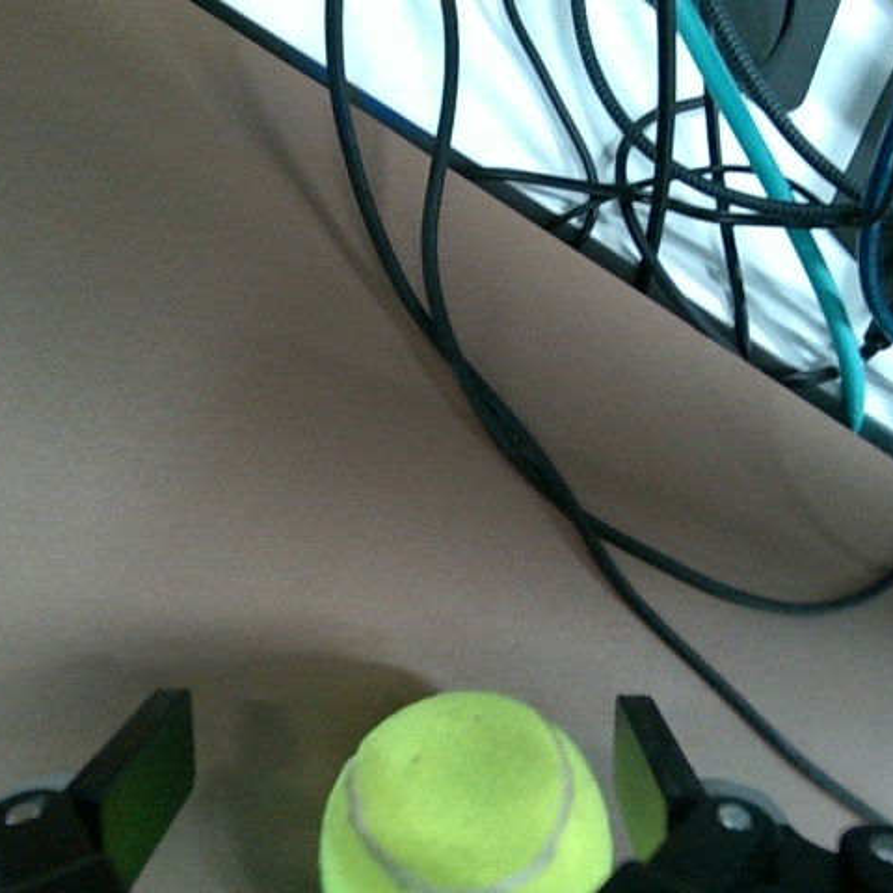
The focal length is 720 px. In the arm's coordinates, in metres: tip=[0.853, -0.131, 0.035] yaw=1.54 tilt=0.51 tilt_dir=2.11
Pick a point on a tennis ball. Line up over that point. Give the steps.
Tennis ball: at (466, 795)
Spot straight below the gripper: (409, 711)
Gap right in the image ≈ 0.002 m
Gap up in the image ≈ -0.012 m
Image right, in the arm's axes = (cos(yaw), sin(yaw)) = (cos(1.54), sin(1.54)) = (0.031, 1.000)
Image up, in the arm's axes = (-sin(yaw), cos(yaw)) = (-1.000, 0.031)
Move = gap right × image right + gap up × image up = 0.002 × (0.031, 1.000) + (-0.012) × (-1.000, 0.031) = (0.012, 0.002) m
New position = tip + move = (0.853, -0.131) + (0.012, 0.002) = (0.865, -0.129) m
Distance to move = √(0.012² + 0.002²) = 0.012 m
Lined up to begin with (within 0.02 m)? 0.012 < 0.02, so yes
